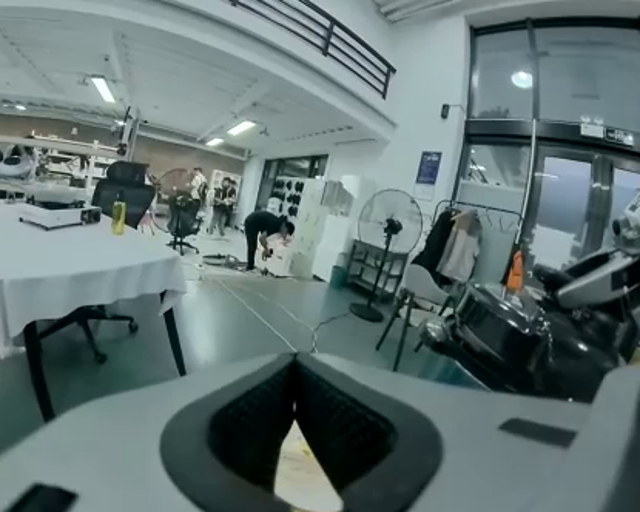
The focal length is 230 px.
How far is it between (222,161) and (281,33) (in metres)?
3.68

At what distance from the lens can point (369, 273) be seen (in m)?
3.54

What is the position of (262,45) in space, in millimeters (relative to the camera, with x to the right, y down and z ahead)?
(-522, -2132, 1790)

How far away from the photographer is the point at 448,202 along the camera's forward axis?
282.2 cm

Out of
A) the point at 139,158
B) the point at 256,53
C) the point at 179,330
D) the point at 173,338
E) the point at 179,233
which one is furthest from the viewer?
the point at 139,158

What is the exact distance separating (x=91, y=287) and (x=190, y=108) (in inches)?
185.03

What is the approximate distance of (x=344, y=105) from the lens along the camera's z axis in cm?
264.0

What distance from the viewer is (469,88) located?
2.64 metres

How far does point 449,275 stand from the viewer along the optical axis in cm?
249.8

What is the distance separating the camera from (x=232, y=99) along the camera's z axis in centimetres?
320.3

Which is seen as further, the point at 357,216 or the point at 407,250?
the point at 357,216

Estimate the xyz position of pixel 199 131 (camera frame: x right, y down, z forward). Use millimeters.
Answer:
(-2624, -2763, 4330)

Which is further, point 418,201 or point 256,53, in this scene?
point 418,201

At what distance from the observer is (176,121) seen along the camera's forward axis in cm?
405.5

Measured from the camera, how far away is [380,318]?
8.519 ft

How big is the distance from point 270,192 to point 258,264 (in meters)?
1.94

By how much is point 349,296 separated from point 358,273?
58.2 centimetres

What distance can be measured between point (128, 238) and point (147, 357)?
0.74m

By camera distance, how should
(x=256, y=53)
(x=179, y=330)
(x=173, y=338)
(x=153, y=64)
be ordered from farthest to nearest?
1. (x=153, y=64)
2. (x=256, y=53)
3. (x=179, y=330)
4. (x=173, y=338)

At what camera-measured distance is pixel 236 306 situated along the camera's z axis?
81.43 inches

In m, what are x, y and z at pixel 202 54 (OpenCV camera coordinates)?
(-1.129, -2.033, 1.682)

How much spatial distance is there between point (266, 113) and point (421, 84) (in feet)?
8.64

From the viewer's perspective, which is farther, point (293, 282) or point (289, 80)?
point (293, 282)
